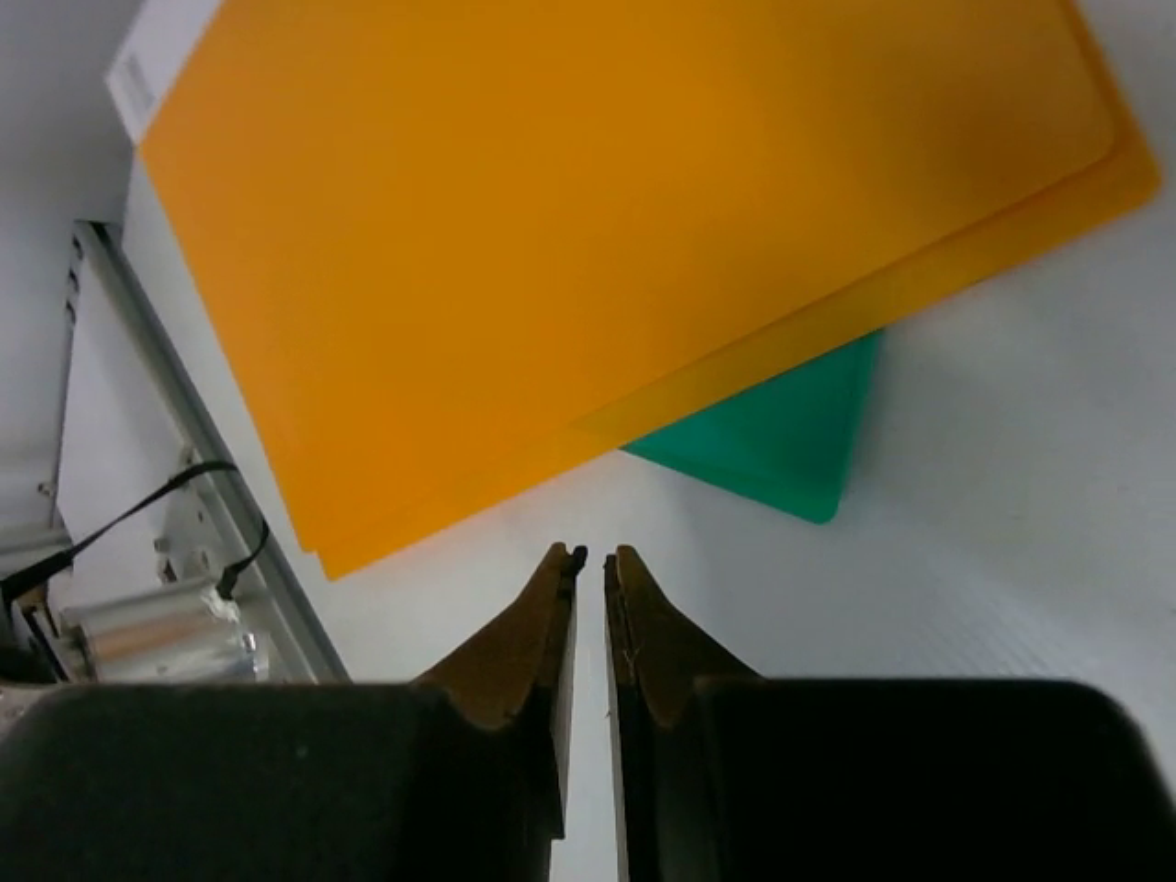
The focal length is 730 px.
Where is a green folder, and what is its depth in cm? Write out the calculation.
Position in the image: (781, 438)
Edge pixels: (752, 389), (812, 521)
Apparent size = √((812 − 752)² + (521 − 389)²) = 145 px
Physical size ≈ 3.5 cm
Distance = focal length × physical size ÷ apparent size = 730 × 3.5 ÷ 145 = 17.6 cm
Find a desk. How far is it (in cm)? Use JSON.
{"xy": [974, 552], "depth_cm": 15.4}
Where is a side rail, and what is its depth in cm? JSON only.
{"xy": [175, 414], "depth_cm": 43.4}
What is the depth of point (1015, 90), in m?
0.135
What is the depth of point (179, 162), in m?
0.317
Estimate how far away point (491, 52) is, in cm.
20.5
